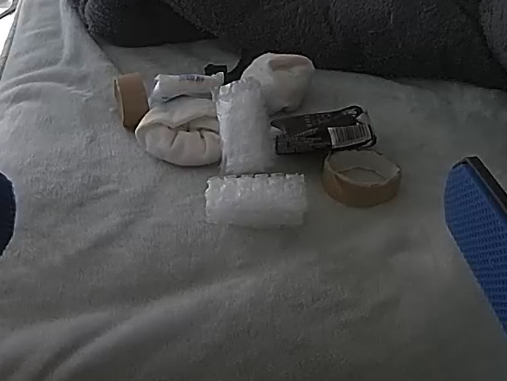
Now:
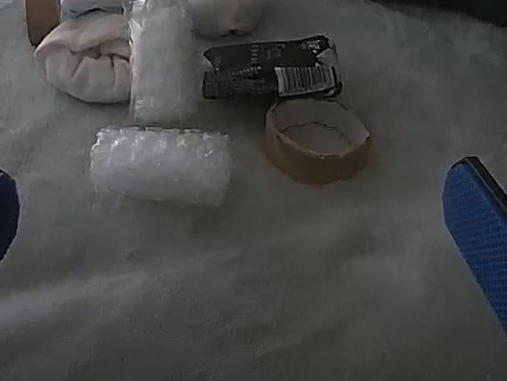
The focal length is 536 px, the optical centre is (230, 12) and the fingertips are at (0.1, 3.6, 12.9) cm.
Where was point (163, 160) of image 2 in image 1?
[261, 194]
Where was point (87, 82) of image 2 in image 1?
[183, 150]
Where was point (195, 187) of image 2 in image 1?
[284, 212]
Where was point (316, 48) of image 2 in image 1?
[354, 113]
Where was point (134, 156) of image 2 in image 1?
[239, 194]
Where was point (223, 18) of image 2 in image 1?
[277, 99]
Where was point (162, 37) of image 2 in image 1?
[245, 112]
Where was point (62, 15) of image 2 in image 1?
[152, 101]
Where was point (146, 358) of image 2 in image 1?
[264, 332]
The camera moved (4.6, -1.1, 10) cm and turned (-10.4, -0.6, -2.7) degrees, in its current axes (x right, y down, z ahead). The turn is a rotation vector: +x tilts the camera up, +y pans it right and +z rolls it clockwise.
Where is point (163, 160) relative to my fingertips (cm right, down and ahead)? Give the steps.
In image 1: (261, 194)
Lens distortion: small
With the camera's turn undone = (261, 194) rotated by (10.4, 0.6, 2.7) degrees = (259, 92)
Parallax in x = 259 - 163 = 96 px
Pixels from centre = 259 - 230 = 29 px
Depth = (focal length × move right - pixels from centre × move ahead) / parallax = (536 × 4.6 - 29 × 10) / 96 = (2465.6 - 290) / 96 = 2175.6 / 96 = 22.7 cm
Right of the camera ≈ -2.9 cm
Down from the camera ≈ 6.5 cm
Offset = (right, down, depth) - fingertips = (-2.9, 6.5, 22.7) - (0.1, 3.6, 12.9) = (-3.0, 2.9, 9.8) cm
If I closed now, would that point be between the fingertips? no
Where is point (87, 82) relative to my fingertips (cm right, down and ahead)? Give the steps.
In image 1: (183, 150)
Lens distortion: small
With the camera's turn undone = (183, 150) rotated by (10.4, 0.6, 2.7) degrees = (186, 48)
Parallax in x = 186 - 87 = 99 px
Pixels from centre = 186 - 230 = -44 px
Depth = (focal length × move right - pixels from centre × move ahead) / parallax = (536 × 4.6 - (-44) × 10) / 99 = (2465.6 - (-440)) / 99 = 2905.6 / 99 = 29.3 cm
Right of the camera ≈ -8.1 cm
Down from the camera ≈ 3.9 cm
Offset = (right, down, depth) - fingertips = (-8.1, 3.9, 29.3) - (0.1, 3.6, 12.9) = (-8.2, 0.3, 16.4) cm
If I closed now, would that point be between the fingertips? no
